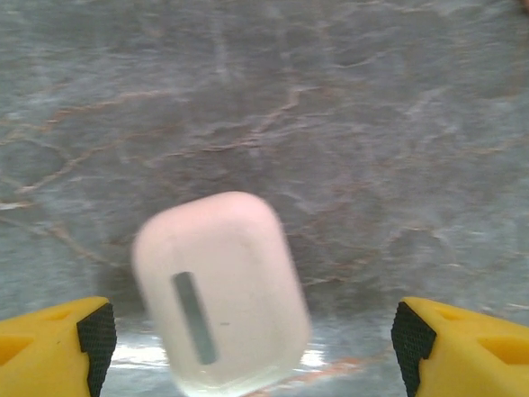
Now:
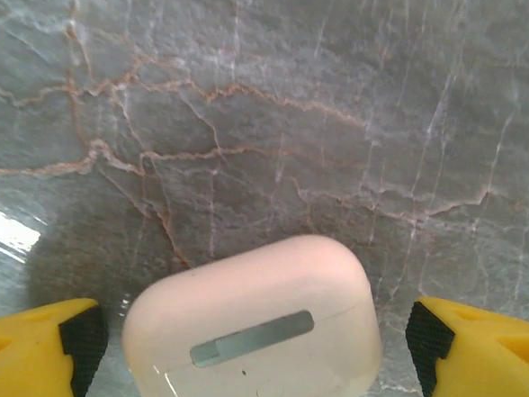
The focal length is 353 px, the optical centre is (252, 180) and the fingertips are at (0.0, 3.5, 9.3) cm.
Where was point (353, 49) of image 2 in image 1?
[130, 43]
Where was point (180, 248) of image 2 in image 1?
[81, 246]
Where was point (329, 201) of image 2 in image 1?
[173, 159]
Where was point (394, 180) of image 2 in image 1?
[214, 119]
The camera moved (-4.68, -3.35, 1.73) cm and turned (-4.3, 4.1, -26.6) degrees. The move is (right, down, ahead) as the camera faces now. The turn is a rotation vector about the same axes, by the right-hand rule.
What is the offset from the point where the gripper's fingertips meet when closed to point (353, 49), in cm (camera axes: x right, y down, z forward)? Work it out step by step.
Same point in image 1: (130, 43)
Lens distortion: small
With the camera's turn undone = (130, 43) rotated by (4.3, -4.1, 26.6) degrees = (183, -40)
Parallax in x = 183 - 353 = -170 px
Pixels from centre = 183 - 252 = -69 px
Depth = (focal length · move right - pixels from centre · move ahead) / parallax = (353 · (-4.68) - (-69) · 1.73) / (-170) = (-1652.04 - (-119.37)) / (-170) = -1532.67 / (-170) = 9.0 cm
Right of the camera = (x - centre x) · depth / focal length = (353 - 252) · 9.0 / 353 = 2.6 cm
Down from the camera = (y - centre y) · depth / focal length = (49 - 180) · 9.0 / 353 = -3.3 cm
Offset = (right, down, depth) - fingertips = (2.6, -3.3, 9.0) - (0.0, 3.5, 9.3) = (2.6, -6.8, -0.3) cm
Would closing now pinch that exact spot? no
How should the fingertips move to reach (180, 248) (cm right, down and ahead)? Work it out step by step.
Same point in image 1: (81, 246)
Lens distortion: small
With the camera's turn undone = (81, 246) rotated by (4.3, -4.1, 26.6) degrees = (44, 130)
Parallax in x = 44 - 180 = -136 px
Pixels from centre = 44 - 252 = -208 px
Depth = (focal length · move right - pixels from centre · move ahead) / parallax = (353 · (-4.68) - (-208) · 1.73) / (-136) = (-1652.04 - (-359.84)) / (-136) = -1292.2 / (-136) = 9.5 cm
Right of the camera = (x - centre x) · depth / focal length = (180 - 252) · 9.5 / 353 = -1.9 cm
Down from the camera = (y - centre y) · depth / focal length = (248 - 180) · 9.5 / 353 = 1.8 cm
Offset = (right, down, depth) - fingertips = (-1.9, 1.8, 9.5) - (0.0, 3.5, 9.3) = (-1.9, -1.7, 0.2) cm
Would closing now pinch that exact spot? maybe
